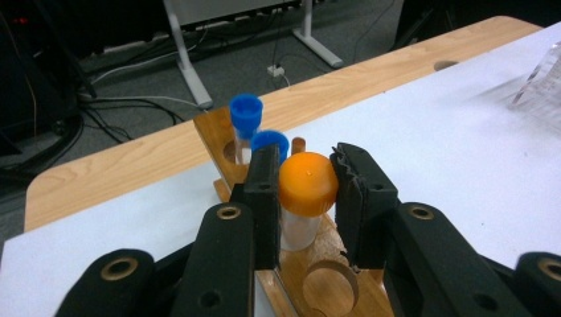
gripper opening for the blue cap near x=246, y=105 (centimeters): 1.4
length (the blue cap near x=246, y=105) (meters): 0.021
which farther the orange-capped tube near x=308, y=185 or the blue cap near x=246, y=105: blue cap
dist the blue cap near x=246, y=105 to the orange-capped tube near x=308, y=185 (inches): 2.7
